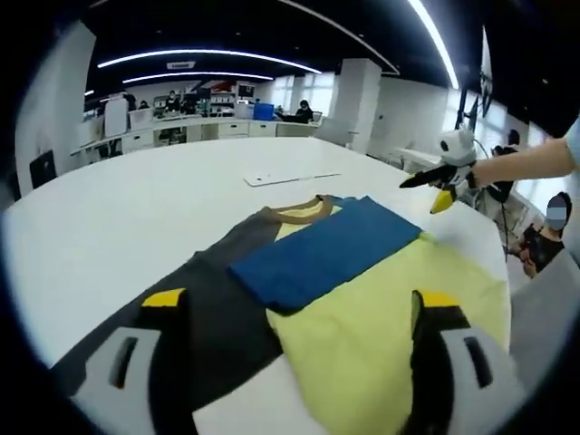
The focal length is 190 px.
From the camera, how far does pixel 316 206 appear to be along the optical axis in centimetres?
34.8

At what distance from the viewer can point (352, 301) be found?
0.591 feet

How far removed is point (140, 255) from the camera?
18.2 cm

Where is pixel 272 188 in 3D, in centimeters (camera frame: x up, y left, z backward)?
(5.2, 5.5, -39.9)

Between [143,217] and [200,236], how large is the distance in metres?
0.133

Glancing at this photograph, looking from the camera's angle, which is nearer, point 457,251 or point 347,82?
point 457,251

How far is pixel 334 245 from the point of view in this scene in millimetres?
253

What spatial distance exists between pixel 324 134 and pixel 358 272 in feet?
9.555

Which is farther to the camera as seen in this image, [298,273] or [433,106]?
[433,106]

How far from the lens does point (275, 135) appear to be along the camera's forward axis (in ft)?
7.879

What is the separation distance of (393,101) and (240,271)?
17.504 feet

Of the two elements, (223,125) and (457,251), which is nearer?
(457,251)

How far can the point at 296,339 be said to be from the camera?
5.48 inches

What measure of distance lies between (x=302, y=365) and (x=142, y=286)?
182mm

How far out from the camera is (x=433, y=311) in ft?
0.227

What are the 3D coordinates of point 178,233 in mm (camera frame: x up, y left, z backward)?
(-28, 173, -235)

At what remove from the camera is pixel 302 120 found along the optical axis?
9.382 ft
